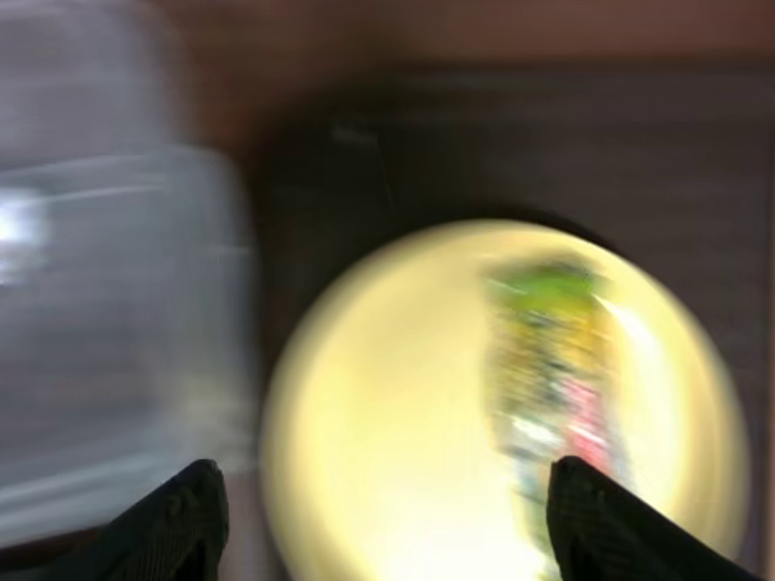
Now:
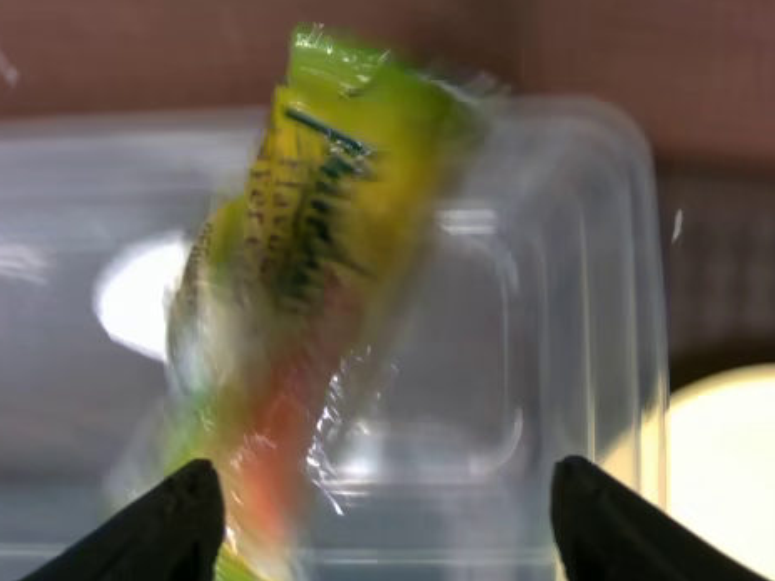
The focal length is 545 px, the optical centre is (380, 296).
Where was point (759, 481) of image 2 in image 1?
[452, 357]
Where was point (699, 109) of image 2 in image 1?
[341, 21]
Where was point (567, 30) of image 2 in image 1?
out of view
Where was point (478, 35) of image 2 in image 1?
out of view
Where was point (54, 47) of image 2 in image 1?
out of view
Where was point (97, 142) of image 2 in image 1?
out of view
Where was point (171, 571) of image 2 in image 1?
on the gripper
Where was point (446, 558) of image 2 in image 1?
hidden
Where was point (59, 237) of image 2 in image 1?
out of view
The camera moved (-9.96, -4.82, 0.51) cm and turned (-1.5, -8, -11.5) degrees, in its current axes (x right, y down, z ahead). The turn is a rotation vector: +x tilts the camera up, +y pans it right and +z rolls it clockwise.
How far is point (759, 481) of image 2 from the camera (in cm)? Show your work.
In image 1: (452, 357)
Lens distortion: small
With the camera's turn undone = (452, 357) rotated by (1.5, 8, 11.5) degrees = (518, 365)
Shift in x = 518 - 759 = -241 px
Pixels from centre = 518 - 380 = 138 px
Depth = (focal length · move right - pixels from centre · move ahead) / shift = (545 · (-9.96) - 138 · 0.51) / (-241) = (-5428.2 - 70.38) / (-241) = -5498.58 / (-241) = 22.8 cm
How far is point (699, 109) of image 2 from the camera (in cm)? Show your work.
In image 1: (341, 21)
Lens distortion: small
With the camera's turn undone = (341, 21) rotated by (1.5, 8, 11.5) degrees = (475, 6)
Shift in x = 475 - 699 = -224 px
Pixels from centre = 475 - 380 = 95 px
Depth = (focal length · move right - pixels from centre · move ahead) / shift = (545 · (-9.96) - 95 · 0.51) / (-224) = (-5428.2 - 48.45) / (-224) = -5476.65 / (-224) = 24.4 cm
